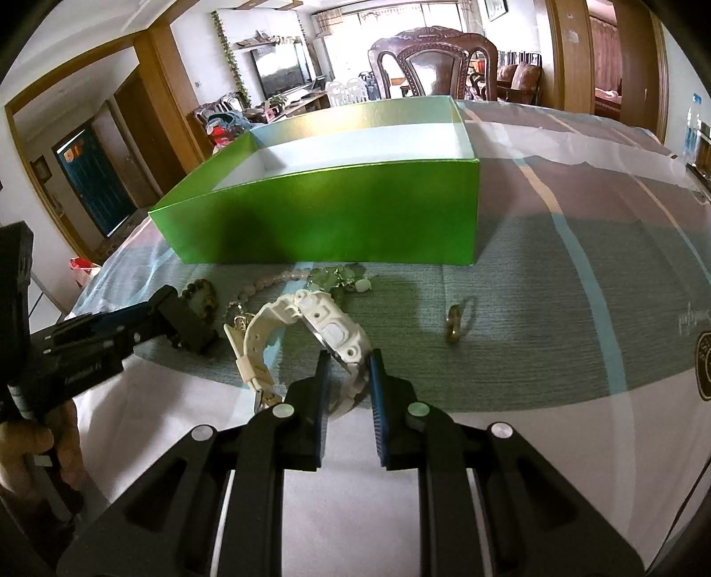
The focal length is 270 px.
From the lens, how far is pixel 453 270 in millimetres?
168

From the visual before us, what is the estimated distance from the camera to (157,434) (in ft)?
0.43

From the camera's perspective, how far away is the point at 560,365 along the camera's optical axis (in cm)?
10.9

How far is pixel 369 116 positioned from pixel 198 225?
0.23 meters

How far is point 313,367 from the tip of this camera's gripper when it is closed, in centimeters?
2.8

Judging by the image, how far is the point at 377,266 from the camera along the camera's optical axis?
18.6cm

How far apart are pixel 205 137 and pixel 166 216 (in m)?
3.34

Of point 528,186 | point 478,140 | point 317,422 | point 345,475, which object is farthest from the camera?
point 478,140

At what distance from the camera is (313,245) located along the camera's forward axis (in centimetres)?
18.8

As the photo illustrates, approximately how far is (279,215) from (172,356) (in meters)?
0.14

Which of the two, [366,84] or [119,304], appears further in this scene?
[366,84]

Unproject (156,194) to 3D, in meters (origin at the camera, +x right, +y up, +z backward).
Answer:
(-3.004, 1.462, -3.243)

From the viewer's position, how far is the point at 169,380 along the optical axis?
159 mm

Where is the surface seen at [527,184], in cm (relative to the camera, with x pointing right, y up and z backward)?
(17.4, 10.3, -21.6)

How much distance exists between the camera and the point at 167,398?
0.15 m

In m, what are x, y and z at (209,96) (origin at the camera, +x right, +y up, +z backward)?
(-1.804, 2.460, -2.486)

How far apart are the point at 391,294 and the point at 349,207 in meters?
0.06

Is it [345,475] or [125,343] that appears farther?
[125,343]

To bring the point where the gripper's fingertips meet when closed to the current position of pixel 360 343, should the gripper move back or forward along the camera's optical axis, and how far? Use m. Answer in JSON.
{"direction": "back", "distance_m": 0.019}

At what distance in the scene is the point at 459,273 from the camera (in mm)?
166

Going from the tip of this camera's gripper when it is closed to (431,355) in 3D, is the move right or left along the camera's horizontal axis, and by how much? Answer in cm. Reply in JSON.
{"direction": "right", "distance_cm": 4.0}

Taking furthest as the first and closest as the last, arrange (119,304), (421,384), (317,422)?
(119,304), (421,384), (317,422)

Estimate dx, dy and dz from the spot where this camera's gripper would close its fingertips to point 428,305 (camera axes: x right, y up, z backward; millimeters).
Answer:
(44, 27, -26)

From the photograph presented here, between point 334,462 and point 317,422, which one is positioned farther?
point 334,462

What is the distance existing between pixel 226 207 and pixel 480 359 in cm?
18.8

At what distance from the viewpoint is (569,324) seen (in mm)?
121

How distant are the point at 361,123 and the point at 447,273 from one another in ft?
0.76
